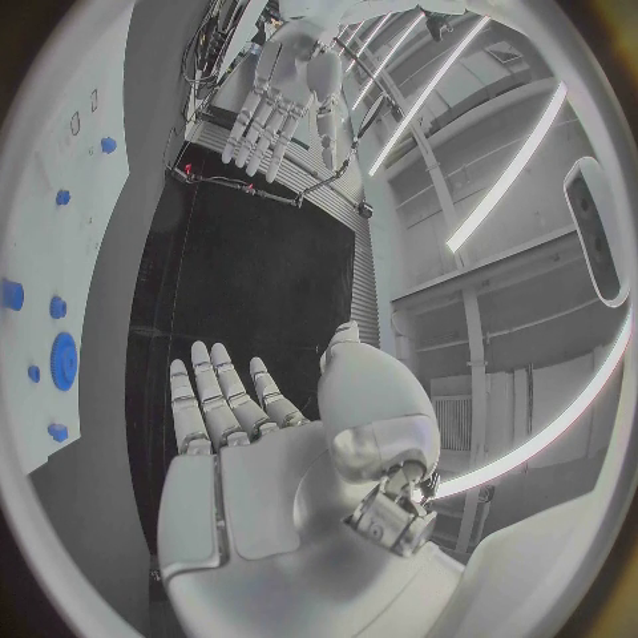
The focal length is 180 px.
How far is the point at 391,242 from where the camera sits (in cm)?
243.1

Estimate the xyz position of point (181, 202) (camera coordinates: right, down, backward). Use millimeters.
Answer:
(-658, -465, -681)

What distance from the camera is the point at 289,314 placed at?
1106 millimetres

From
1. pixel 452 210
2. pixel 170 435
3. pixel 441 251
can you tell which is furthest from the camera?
pixel 441 251

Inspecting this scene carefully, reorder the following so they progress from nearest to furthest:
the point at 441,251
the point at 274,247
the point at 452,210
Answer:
the point at 274,247, the point at 452,210, the point at 441,251

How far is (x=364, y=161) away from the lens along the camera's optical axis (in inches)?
93.00

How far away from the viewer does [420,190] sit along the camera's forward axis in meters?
2.446

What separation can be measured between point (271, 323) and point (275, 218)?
52.0cm

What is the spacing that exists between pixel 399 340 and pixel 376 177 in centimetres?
216.3

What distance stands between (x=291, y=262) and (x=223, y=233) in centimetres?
43.9

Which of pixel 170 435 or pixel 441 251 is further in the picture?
pixel 441 251

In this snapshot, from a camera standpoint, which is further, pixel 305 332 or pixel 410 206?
pixel 410 206

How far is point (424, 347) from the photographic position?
232.5 cm

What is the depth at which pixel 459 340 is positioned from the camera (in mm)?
1923

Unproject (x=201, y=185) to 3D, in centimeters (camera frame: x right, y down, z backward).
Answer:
(-58.9, -56.3, -73.7)

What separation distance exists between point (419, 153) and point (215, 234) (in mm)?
3394

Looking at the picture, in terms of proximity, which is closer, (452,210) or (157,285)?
(157,285)

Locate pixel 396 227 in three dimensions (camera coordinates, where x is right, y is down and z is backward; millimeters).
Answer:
(1394, -1223, -2679)

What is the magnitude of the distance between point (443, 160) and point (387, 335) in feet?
8.341

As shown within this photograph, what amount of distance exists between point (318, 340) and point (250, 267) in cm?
61.4

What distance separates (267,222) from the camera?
3.287ft

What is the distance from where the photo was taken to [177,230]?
682 mm

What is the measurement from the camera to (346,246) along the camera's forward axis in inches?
57.14
